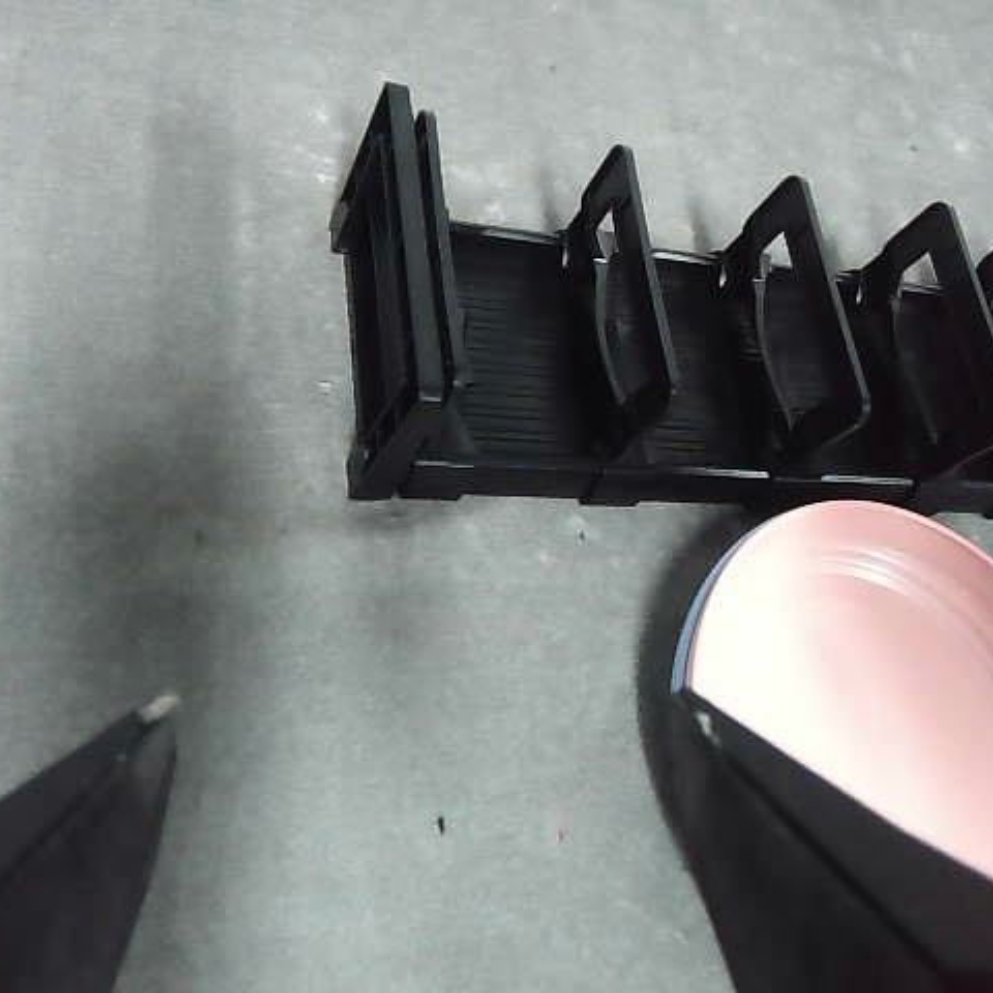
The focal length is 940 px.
Operator: Figure out the distance from the fingertips to the pink plate near [905, 683].
A) 31.5 cm
B) 14.9 cm
Robot: A
